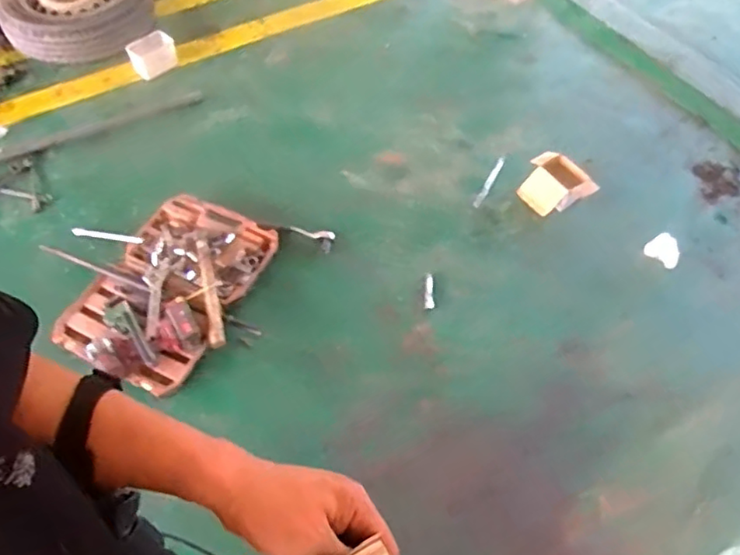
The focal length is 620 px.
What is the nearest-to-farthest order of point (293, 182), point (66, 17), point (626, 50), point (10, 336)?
point (10, 336) → point (293, 182) → point (66, 17) → point (626, 50)

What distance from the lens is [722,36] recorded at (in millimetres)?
2338

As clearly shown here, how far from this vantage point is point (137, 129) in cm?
199.1

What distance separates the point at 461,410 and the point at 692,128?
1.338m

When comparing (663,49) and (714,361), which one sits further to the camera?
(663,49)

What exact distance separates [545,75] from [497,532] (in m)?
1.547

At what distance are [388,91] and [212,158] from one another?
64.5 cm

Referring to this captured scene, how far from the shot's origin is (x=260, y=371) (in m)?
1.564

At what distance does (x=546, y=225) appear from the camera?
1880 millimetres

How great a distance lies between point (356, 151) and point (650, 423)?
1.149m

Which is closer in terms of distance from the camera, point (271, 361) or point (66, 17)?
point (271, 361)

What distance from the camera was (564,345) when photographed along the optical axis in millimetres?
1622

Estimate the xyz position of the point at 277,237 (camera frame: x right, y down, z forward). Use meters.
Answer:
(-0.265, -0.115, 1.764)

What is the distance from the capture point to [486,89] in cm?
211.8

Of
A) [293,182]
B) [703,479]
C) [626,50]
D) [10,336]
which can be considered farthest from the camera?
[626,50]

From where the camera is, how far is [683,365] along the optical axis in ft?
5.224

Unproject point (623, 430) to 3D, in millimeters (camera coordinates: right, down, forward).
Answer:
(621, 375, 1518)

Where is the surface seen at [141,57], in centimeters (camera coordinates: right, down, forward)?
(-78.5, -75.8, 210.7)

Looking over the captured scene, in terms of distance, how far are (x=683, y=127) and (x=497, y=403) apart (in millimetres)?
1250

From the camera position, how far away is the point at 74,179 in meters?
1.846

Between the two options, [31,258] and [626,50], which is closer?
[31,258]

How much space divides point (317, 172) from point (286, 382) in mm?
700

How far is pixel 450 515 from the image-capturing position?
140.9 cm
